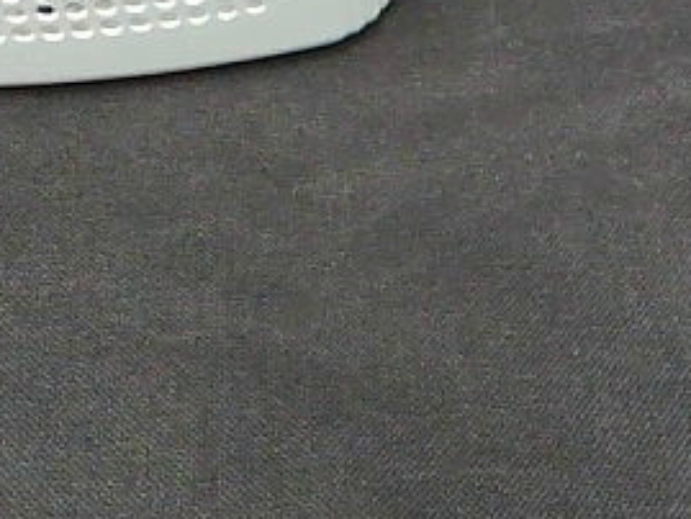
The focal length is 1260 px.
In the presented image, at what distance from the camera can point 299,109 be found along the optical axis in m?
0.428

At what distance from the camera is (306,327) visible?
38.4 cm

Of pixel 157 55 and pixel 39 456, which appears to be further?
pixel 157 55

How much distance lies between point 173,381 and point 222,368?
14 mm

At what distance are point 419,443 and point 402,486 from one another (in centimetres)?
1.3

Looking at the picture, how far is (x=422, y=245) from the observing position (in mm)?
395

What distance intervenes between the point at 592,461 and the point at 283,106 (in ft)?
0.511

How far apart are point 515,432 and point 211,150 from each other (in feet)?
0.452

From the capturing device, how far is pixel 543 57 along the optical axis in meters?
0.431

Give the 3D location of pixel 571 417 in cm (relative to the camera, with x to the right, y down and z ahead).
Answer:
(6.3, 4.3, 36.3)

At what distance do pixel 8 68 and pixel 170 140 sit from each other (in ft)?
0.198

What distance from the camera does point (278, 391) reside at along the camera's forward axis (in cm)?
37.5

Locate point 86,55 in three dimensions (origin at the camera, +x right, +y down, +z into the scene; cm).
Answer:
(-8.7, -6.8, 42.3)

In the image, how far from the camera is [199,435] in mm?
370

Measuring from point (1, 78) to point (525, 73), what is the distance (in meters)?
0.179

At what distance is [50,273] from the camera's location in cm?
40.2

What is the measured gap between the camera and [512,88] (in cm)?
42.5

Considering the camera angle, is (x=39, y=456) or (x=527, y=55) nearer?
(x=39, y=456)

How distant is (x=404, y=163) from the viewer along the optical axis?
1.352 ft

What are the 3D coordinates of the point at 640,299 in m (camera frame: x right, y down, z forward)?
(0.088, 0.012, 0.380)

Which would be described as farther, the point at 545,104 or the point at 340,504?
the point at 545,104
